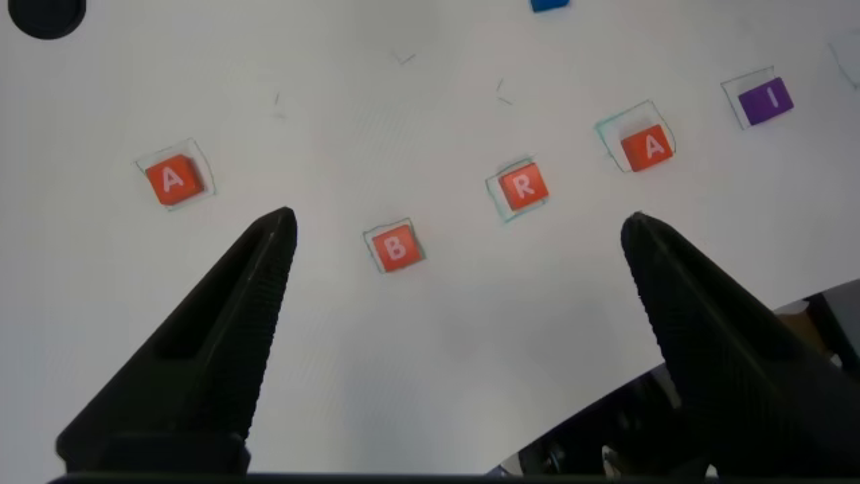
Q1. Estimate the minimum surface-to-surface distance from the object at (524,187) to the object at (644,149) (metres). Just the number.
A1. 0.077

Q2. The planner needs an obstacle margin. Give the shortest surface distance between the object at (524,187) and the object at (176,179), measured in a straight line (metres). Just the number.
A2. 0.235

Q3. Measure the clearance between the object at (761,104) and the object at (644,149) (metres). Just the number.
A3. 0.084

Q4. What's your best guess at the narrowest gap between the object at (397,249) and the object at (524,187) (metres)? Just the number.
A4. 0.079

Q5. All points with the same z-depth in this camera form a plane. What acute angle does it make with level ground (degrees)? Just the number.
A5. 5

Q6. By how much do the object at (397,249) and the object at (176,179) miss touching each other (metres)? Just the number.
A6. 0.139

